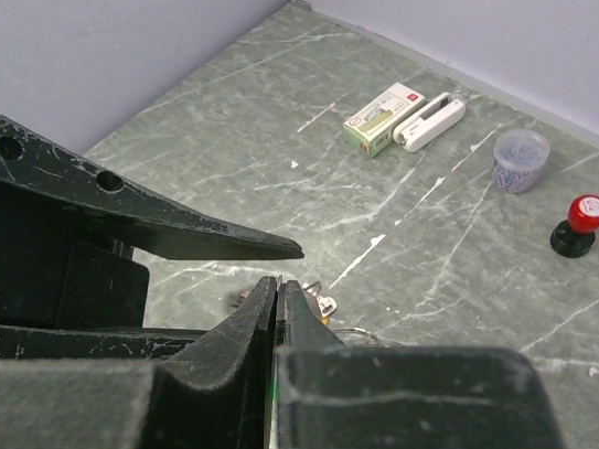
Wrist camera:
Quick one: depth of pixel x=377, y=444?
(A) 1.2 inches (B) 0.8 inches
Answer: (A) 1.2 inches
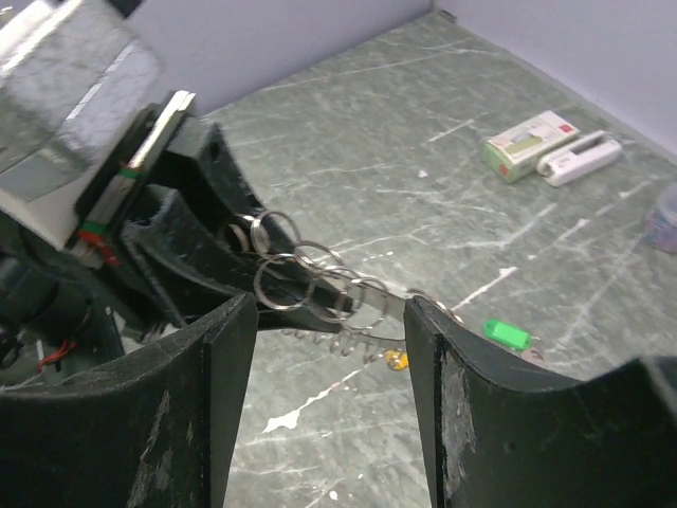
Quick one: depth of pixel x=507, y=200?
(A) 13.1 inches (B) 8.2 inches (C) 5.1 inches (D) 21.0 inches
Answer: (D) 21.0 inches
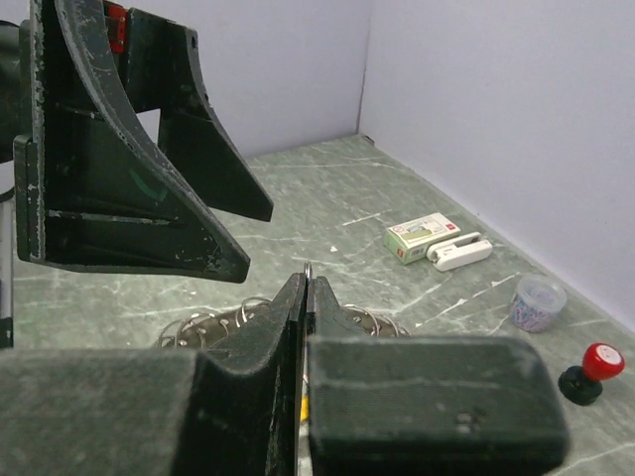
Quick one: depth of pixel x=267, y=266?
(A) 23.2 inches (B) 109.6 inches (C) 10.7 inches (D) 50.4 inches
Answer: (A) 23.2 inches
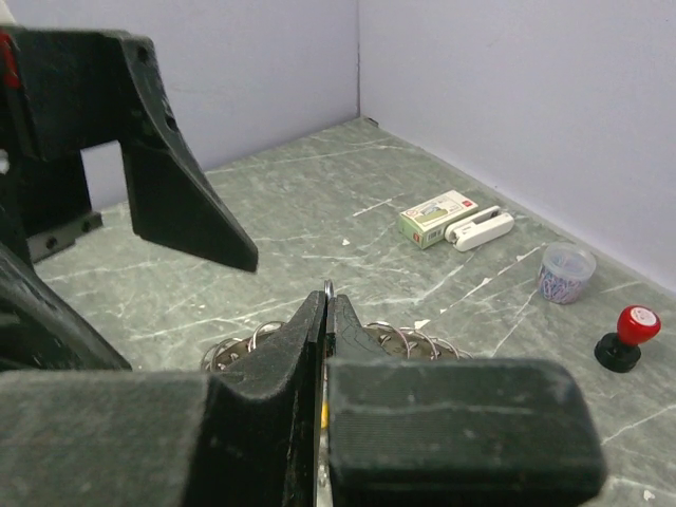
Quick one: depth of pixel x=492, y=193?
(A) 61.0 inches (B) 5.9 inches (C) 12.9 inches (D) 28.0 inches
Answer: (D) 28.0 inches
